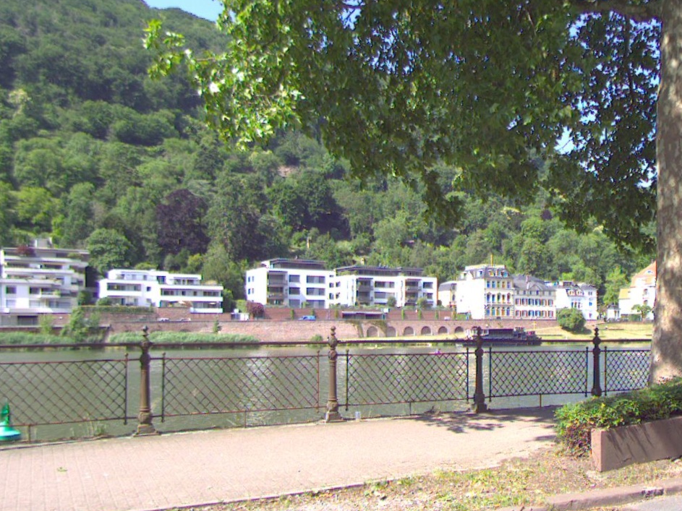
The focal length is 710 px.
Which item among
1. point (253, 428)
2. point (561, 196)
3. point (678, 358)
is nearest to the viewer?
point (678, 358)

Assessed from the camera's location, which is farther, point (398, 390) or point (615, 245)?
point (615, 245)

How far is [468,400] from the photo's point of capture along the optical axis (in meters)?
11.0

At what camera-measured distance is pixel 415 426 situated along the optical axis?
9039mm

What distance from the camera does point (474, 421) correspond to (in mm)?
9566

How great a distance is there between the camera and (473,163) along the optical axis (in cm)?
856

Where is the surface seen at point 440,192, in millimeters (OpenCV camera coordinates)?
(1453, -868, 10263)

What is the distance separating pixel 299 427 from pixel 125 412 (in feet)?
6.93

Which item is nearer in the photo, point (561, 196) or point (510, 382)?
point (510, 382)

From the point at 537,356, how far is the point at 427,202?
3.27 m

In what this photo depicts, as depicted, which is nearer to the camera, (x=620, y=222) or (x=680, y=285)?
(x=680, y=285)

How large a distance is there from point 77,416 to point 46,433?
15.9 inches

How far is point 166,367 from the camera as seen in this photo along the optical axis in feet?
30.2

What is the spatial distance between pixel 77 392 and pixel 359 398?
12.1 ft

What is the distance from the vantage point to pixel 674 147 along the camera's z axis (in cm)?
854

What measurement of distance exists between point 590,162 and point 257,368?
10457 mm

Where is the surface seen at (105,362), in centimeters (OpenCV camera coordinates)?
(-283, 127, 905)

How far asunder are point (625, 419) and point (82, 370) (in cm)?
639

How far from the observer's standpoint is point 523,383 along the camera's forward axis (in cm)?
1139

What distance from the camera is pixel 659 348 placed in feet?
27.7

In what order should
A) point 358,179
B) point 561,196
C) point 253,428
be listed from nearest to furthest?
point 253,428
point 358,179
point 561,196

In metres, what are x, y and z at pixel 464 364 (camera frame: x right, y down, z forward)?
(1.97, 1.66, 11.10)

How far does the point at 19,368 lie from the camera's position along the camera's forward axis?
8676mm
